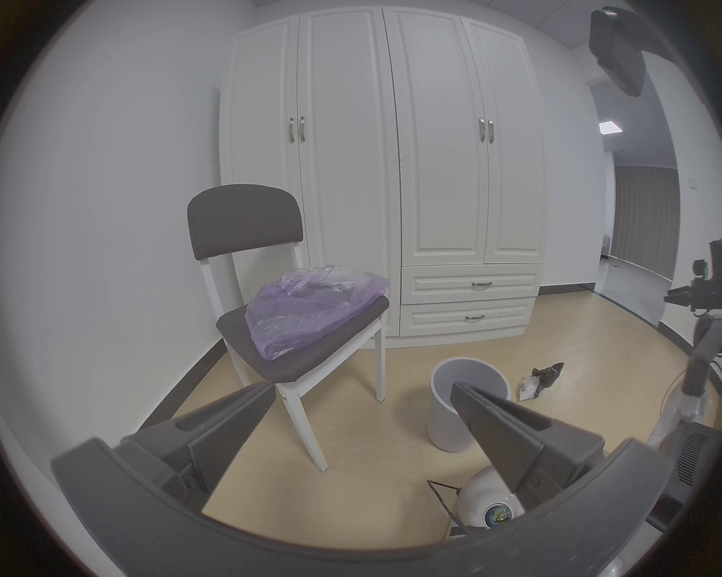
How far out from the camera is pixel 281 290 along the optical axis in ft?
1.66

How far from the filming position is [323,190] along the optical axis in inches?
28.60

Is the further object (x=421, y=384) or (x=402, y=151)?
(x=421, y=384)

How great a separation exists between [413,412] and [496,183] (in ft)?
3.28

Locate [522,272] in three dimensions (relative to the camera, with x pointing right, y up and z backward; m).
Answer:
(0.814, 0.086, -0.809)

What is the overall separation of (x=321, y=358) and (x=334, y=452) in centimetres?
42.9

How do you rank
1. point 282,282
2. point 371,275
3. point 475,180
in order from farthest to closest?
point 475,180
point 371,275
point 282,282

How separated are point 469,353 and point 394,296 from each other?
19.79 inches

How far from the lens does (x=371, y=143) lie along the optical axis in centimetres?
65.4

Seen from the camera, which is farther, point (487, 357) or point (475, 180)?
point (487, 357)

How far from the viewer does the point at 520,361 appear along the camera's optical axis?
30.45 inches

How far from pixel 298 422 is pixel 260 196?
64.2cm

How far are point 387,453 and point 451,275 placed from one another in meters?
0.75

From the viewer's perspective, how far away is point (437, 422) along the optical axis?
1.504 ft

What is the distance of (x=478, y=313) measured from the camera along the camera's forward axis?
90.5cm

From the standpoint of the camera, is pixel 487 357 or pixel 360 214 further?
pixel 487 357

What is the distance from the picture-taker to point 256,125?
617 mm

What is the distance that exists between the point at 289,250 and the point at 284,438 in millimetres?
741

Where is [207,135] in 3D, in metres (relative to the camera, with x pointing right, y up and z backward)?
(-0.748, 0.749, -0.631)

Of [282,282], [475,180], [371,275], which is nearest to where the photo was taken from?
[282,282]

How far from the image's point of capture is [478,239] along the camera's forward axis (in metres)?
0.78

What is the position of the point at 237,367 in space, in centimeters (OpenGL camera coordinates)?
(-42.5, -27.3, -57.7)

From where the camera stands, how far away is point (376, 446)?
0.52 m
